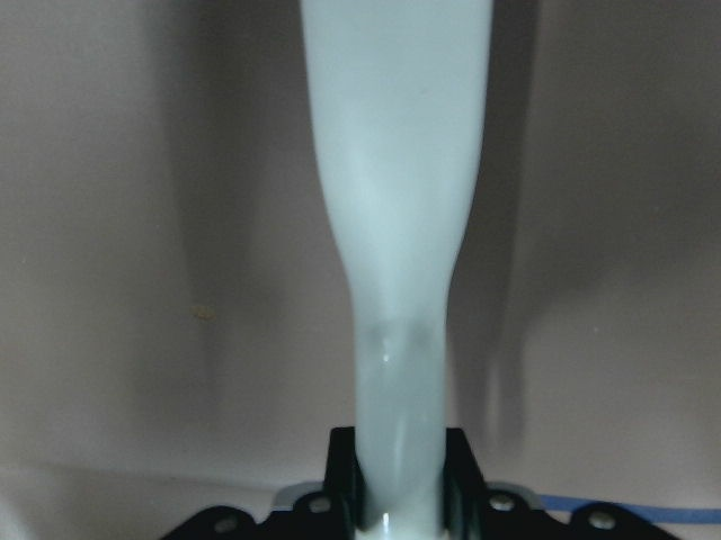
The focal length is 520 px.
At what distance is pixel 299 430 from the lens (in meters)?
0.24

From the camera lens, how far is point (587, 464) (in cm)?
23.4

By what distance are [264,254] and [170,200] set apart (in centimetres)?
3.9

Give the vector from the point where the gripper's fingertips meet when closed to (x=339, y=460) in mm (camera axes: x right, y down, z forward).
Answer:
(-19, -8, -23)

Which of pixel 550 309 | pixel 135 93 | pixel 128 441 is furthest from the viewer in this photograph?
pixel 128 441

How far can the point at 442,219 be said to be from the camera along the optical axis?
134mm

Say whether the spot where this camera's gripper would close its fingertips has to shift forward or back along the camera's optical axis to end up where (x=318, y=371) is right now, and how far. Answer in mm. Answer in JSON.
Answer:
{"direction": "forward", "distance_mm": 60}

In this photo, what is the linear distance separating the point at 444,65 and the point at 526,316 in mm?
112

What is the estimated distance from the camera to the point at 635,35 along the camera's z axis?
0.16m

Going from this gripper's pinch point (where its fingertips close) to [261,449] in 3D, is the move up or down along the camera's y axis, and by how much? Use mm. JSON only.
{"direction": "down", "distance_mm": 25}

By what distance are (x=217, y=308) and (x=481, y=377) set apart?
4.38 inches

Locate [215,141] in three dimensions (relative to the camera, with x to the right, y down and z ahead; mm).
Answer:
(-51, -45, 179)

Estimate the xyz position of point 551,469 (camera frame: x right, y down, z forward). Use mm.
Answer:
(85, 90, 237)

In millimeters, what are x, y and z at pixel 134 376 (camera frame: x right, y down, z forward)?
(-100, 46, 229)

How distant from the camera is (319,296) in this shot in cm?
20.4

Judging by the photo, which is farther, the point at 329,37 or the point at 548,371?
the point at 548,371

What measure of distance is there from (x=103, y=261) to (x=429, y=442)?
0.475ft

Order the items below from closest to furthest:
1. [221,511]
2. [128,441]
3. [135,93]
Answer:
[221,511] < [135,93] < [128,441]

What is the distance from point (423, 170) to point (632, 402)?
153 millimetres

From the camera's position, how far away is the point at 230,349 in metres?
0.22

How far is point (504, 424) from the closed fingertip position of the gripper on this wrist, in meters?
0.08

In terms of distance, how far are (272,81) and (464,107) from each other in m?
0.07

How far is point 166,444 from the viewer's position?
24.6 centimetres

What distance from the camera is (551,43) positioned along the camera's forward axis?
15.8 cm

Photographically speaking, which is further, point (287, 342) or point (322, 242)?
point (287, 342)

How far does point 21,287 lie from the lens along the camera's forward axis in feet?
0.69

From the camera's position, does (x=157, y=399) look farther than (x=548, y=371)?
Yes
